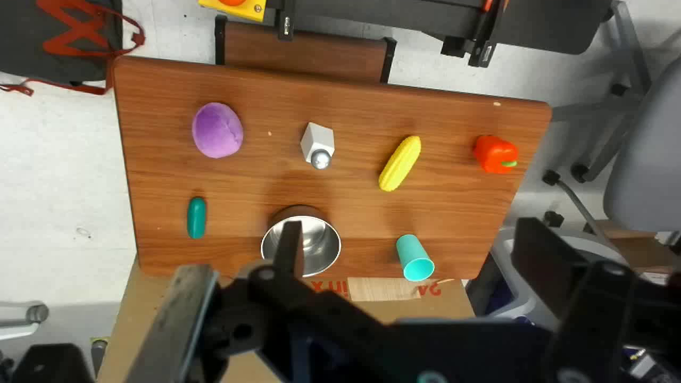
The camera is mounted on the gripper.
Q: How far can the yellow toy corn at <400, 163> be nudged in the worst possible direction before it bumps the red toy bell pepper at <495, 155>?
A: ~0.09 m.
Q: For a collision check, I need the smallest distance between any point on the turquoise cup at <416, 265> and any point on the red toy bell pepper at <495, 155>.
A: ~0.16 m.
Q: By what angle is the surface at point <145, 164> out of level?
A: ~0 deg.
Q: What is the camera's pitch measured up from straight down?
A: ~35 deg.
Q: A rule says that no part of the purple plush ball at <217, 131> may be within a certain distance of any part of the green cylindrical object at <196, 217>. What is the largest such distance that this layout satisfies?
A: ~0.10 m.
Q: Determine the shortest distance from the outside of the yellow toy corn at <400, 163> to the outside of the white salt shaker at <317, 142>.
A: ~0.10 m.
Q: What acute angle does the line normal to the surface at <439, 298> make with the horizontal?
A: ~13 deg.
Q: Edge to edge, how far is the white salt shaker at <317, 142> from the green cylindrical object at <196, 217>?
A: ~0.16 m.
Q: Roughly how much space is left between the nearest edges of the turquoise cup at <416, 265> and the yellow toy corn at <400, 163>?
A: ~0.12 m.
